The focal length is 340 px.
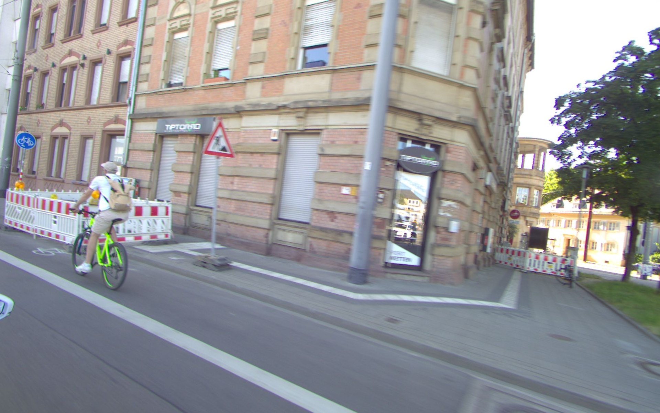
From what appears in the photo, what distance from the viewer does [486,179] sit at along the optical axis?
45.2 ft

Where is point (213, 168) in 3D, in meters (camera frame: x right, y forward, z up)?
(-3.93, 11.27, 1.52)

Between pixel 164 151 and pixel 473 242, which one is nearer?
pixel 473 242

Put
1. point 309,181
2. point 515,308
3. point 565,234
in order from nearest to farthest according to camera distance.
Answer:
point 515,308 → point 309,181 → point 565,234

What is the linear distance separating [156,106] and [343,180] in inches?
339

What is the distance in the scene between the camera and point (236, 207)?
1003cm

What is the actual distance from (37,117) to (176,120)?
39.5 ft

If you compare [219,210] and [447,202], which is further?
[219,210]

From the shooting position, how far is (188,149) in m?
11.4

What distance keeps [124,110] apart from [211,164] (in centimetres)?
546

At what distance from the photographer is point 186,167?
11.4 m

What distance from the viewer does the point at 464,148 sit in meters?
8.57

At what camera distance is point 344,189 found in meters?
8.28

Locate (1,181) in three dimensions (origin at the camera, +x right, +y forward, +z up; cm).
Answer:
(-1688, 1736, 168)

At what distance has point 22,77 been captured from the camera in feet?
62.8

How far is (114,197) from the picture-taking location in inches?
196

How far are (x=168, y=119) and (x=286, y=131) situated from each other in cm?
528

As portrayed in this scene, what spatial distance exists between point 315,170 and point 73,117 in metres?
13.8

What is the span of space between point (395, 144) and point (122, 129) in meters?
11.5

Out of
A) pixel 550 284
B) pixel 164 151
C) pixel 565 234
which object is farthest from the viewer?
pixel 565 234

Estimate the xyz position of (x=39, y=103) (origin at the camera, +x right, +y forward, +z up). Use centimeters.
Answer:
(-1555, 1803, 573)

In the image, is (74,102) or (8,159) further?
(8,159)

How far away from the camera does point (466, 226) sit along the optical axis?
9453 mm
